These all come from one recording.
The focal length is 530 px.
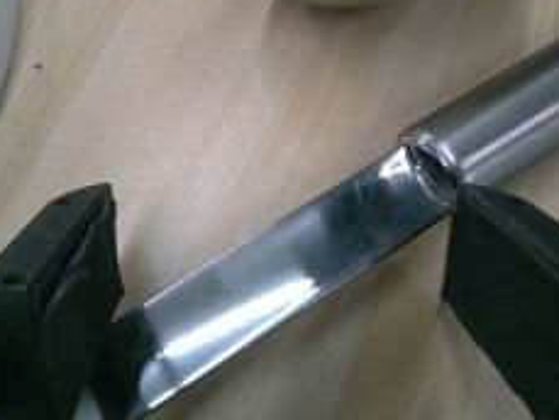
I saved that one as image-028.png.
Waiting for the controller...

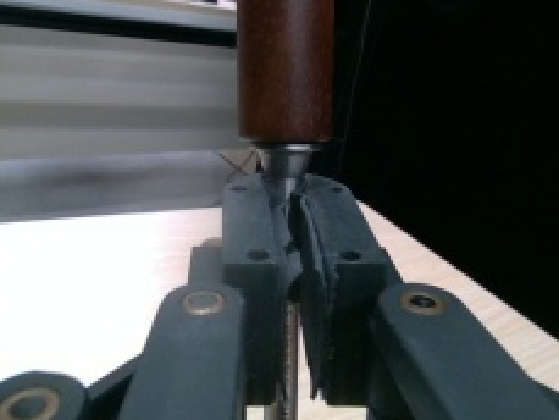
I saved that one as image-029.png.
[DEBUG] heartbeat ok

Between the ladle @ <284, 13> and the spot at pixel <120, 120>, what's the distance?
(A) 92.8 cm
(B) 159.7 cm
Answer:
B
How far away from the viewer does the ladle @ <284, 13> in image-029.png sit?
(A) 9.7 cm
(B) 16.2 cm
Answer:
A
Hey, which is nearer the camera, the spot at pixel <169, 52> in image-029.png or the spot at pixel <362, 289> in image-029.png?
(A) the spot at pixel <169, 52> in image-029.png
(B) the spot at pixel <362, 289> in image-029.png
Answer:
B
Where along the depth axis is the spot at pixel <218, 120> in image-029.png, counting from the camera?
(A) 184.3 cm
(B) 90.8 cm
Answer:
A
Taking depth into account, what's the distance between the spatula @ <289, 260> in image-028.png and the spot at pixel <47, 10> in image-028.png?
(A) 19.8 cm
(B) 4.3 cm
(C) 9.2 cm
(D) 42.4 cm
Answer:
C
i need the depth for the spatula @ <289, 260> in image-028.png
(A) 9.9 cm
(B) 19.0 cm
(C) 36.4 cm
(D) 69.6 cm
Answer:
A
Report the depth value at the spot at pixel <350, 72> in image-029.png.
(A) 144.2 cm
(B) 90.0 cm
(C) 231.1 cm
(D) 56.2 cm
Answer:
A
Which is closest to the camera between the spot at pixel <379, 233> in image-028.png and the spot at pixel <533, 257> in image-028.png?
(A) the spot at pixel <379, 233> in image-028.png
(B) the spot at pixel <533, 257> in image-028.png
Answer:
B
